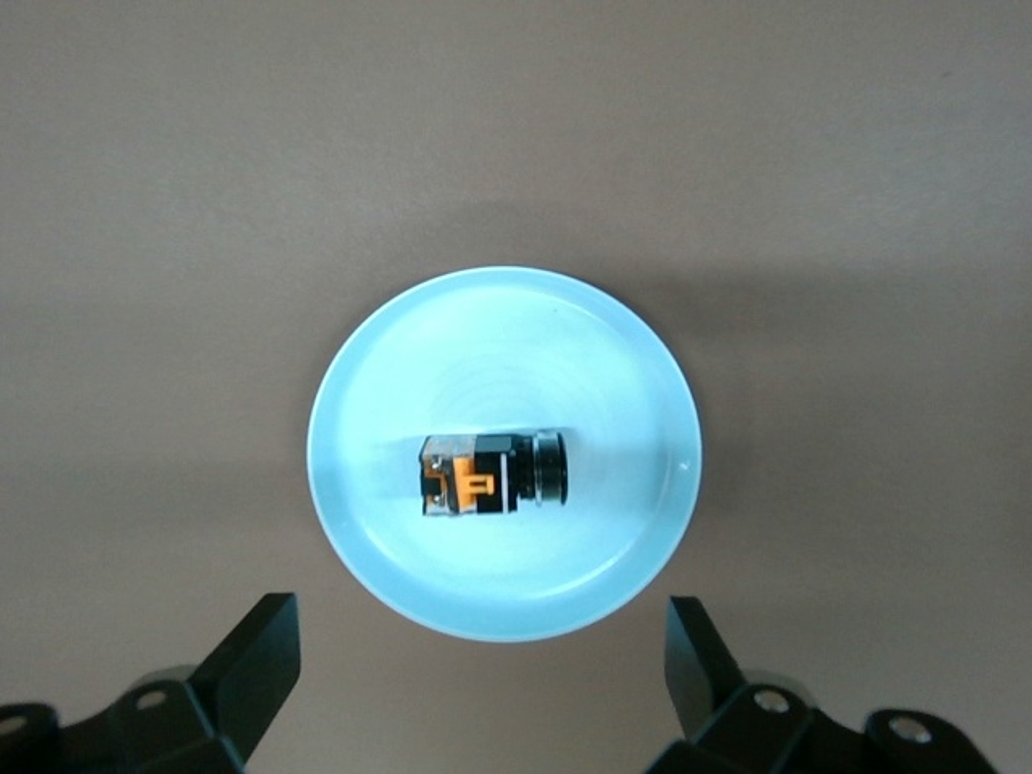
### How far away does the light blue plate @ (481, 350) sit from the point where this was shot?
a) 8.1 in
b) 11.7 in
b)

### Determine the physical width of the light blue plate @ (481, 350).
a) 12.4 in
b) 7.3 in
b)

